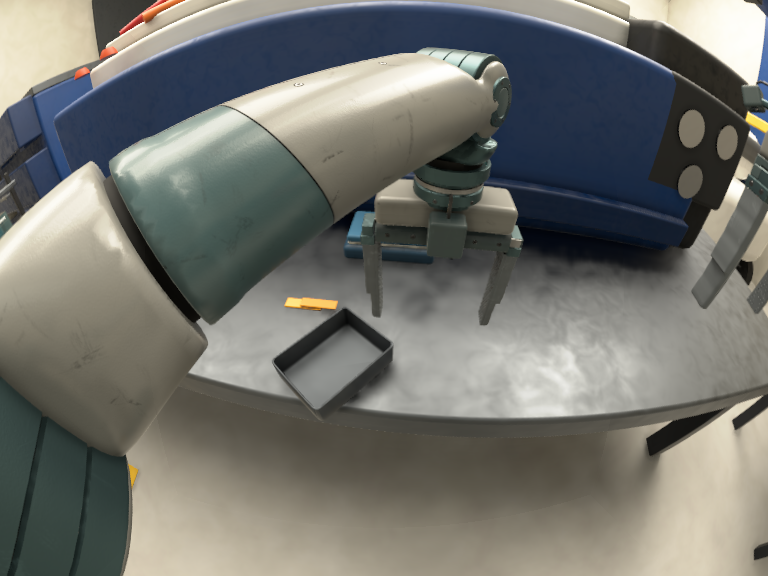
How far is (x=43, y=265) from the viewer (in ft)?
0.131

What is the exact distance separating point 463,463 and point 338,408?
88.8cm

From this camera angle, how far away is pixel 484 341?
48.9 centimetres

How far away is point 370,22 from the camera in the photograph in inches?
16.95

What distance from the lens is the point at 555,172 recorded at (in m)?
0.597

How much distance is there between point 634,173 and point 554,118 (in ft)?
0.891

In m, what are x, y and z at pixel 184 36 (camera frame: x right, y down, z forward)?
(-0.596, -0.751, 0.549)

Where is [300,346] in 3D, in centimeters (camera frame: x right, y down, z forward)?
(-12.8, 8.9, 44.9)

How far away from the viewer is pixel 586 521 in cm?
77.0

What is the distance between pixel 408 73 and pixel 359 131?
0.173 ft

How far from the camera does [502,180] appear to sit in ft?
2.042

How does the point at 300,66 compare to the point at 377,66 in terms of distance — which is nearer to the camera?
the point at 377,66

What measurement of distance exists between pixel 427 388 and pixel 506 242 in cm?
25.6

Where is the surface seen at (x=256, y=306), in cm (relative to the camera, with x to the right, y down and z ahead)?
(-24.4, 3.5, 55.0)

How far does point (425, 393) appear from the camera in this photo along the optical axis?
42.6 cm

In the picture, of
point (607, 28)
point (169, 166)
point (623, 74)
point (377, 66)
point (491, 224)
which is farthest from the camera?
point (607, 28)

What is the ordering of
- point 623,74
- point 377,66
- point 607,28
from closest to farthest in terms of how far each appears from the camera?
point 377,66
point 623,74
point 607,28

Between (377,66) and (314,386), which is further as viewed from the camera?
(314,386)

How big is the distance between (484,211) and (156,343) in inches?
9.86

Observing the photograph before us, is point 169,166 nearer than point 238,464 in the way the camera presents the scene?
Yes

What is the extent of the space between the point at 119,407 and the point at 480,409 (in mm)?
430

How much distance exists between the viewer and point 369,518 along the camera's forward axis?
2.894 ft

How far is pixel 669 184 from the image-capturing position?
1.721ft
